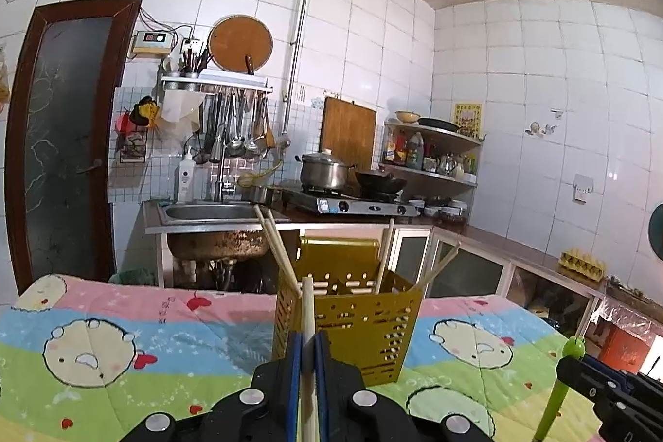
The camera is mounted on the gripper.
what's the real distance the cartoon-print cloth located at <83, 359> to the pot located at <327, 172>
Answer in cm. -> 131.4
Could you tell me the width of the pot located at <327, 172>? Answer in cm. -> 25.2
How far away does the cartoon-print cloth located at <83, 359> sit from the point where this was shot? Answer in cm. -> 28.7
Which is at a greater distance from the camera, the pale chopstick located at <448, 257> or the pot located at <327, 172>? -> pot
